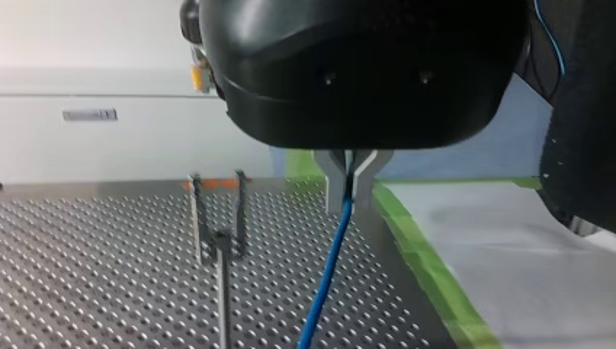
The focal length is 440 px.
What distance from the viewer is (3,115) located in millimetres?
1013

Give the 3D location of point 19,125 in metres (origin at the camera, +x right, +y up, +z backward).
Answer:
(-0.682, 0.146, -1.029)

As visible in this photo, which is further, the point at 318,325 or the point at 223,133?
the point at 223,133

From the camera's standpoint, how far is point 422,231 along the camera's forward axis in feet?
1.895

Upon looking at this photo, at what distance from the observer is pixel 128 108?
107.2cm

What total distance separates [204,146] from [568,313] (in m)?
0.915

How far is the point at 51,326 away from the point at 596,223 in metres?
0.705

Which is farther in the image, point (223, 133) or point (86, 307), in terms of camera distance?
point (223, 133)

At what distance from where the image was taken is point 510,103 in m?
1.013

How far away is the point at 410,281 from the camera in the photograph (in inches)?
18.66

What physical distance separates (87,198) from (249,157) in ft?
1.964

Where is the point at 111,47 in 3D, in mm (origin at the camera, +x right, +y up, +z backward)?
(-561, 392, -1232)

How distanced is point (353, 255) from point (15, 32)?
1.179 m

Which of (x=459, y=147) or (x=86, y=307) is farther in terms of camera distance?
(x=459, y=147)

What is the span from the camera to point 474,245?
0.565m

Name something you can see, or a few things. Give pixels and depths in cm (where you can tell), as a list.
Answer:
- blue cable [327, 268]
- clip post [218, 243]: 29.6 cm

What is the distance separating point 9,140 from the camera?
1035 millimetres

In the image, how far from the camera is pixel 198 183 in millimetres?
277
